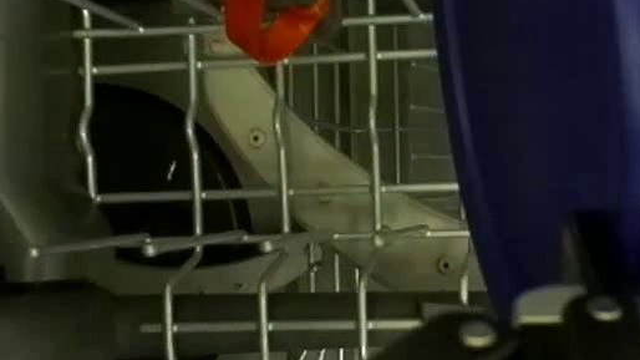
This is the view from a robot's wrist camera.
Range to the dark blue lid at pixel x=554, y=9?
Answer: ~15.8 cm
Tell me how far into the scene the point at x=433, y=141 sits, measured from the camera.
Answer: ~39.8 cm
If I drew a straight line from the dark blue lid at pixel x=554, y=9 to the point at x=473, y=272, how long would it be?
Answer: ~23.6 cm
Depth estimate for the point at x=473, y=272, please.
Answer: ~38.2 cm
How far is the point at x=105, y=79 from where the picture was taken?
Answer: ~43.2 cm
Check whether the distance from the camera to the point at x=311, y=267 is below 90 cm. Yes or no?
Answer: yes
